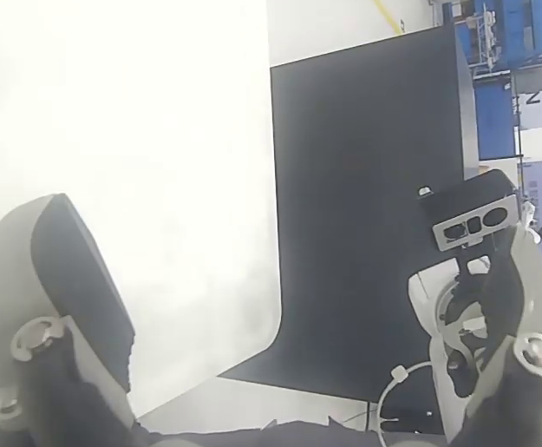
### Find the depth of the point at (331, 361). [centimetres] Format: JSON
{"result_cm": 85.2}

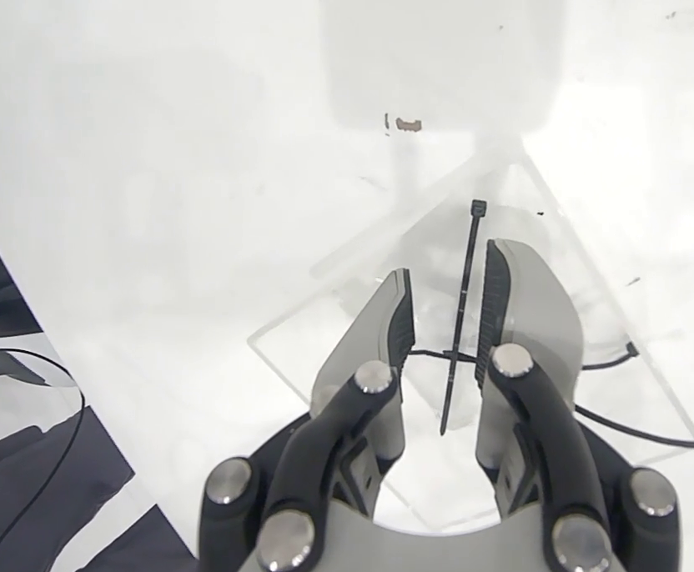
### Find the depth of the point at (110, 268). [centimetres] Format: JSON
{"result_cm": 18.7}

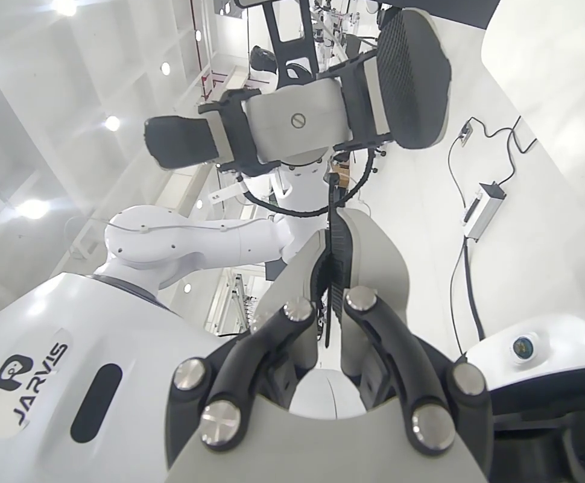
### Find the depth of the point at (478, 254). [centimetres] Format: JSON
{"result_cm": 129.3}

